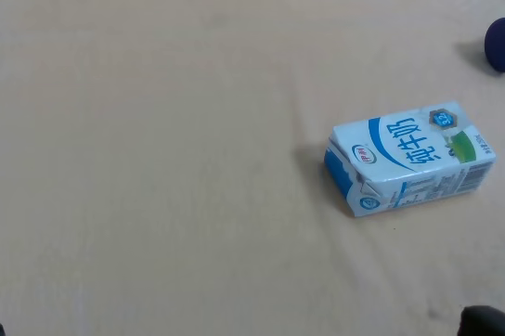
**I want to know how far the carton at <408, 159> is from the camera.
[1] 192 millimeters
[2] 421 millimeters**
2

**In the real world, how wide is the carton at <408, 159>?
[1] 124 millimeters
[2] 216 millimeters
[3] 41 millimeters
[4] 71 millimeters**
4

